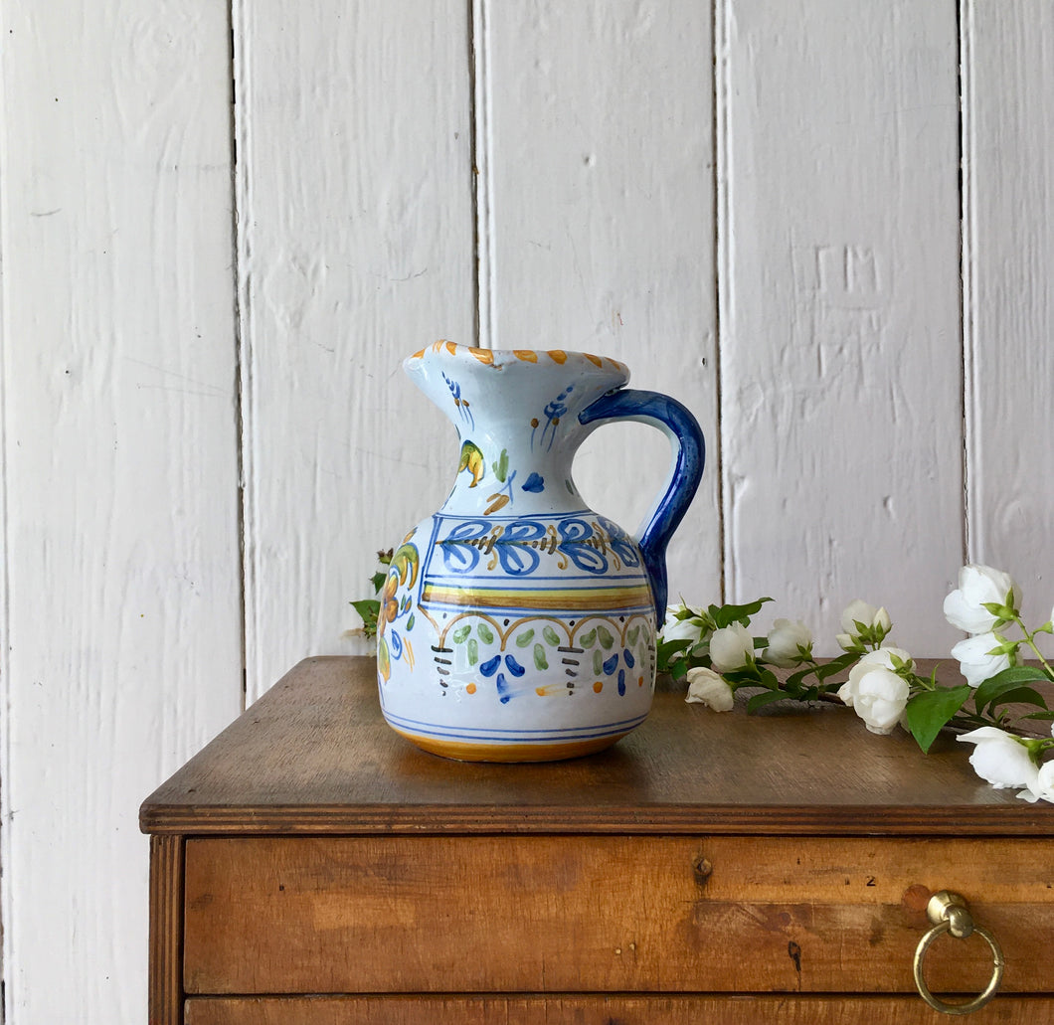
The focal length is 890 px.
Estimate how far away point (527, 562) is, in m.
0.47
